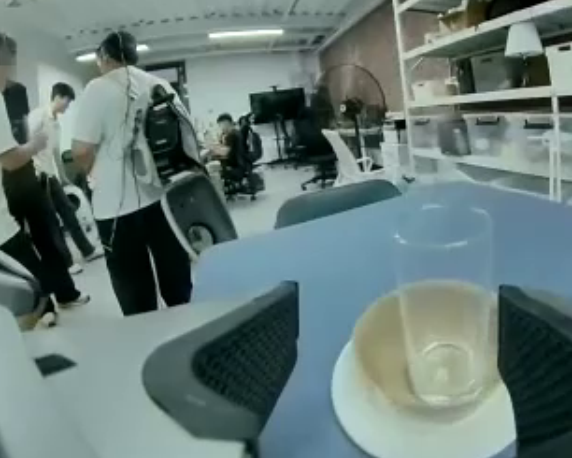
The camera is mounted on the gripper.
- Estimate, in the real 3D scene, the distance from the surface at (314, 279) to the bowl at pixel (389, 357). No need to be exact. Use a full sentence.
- The vector from the surface at (314, 279) to the bowl at pixel (389, 357) has a length of 20 cm.
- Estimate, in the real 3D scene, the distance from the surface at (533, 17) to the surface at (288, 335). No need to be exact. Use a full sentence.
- The vector from the surface at (533, 17) to the surface at (288, 335) has a length of 162 cm.
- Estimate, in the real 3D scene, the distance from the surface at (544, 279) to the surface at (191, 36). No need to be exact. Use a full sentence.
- The vector from the surface at (544, 279) to the surface at (191, 36) has a length of 565 cm.
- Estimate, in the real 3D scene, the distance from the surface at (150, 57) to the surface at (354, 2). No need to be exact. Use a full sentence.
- The vector from the surface at (150, 57) to the surface at (354, 2) has a length of 403 cm.
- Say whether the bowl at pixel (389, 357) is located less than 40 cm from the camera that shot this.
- yep
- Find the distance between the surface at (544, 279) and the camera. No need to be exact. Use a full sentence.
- The distance between the lens and the surface at (544, 279) is 23 cm.
